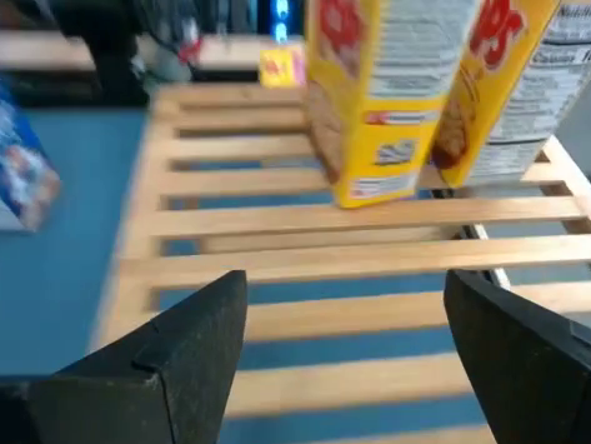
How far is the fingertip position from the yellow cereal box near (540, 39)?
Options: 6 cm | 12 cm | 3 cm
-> 12 cm
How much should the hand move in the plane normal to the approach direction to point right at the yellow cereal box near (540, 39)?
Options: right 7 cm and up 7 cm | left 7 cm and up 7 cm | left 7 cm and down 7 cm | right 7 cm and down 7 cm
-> right 7 cm and up 7 cm
